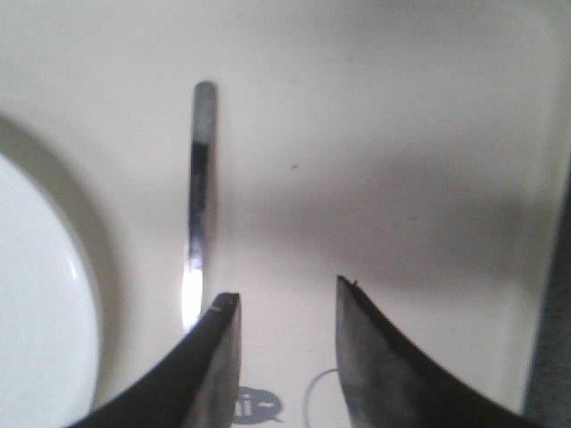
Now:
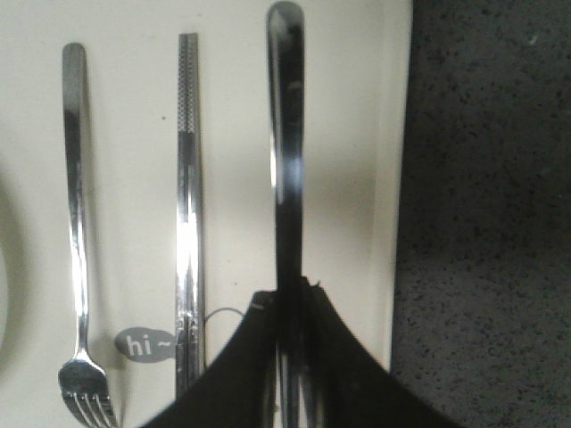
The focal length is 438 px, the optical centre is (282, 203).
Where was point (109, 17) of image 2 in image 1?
[248, 59]
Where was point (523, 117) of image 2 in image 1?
out of view
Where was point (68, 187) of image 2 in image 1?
[182, 232]
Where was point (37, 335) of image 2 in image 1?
hidden
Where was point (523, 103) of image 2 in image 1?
out of view
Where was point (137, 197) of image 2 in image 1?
[256, 247]
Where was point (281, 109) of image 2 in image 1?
moved
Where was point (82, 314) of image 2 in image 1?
hidden
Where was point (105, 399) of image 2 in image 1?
out of view
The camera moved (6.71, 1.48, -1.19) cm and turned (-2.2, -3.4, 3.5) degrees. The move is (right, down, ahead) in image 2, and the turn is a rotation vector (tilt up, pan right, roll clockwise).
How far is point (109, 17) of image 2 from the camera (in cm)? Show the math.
In image 1: (248, 59)
Lens distortion: small
Without the rotation = (248, 59) rotated by (2.2, 3.4, -3.5) degrees = (264, 42)
Disparity in x = 264 - 109 = 155 px
Pixels from centre = 264 - 282 = -18 px
Depth = (focal length * move right - pixels from centre * move ahead) / disparity = (438 * 6.71 - (-18) * (-1.19)) / 155 = (2938.98 - 21.42) / 155 = 2917.56 / 155 = 18.8 cm
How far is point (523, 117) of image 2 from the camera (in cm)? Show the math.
In image 1: out of view, so can't triangulate
Estimated depth ≈ 17.8 cm
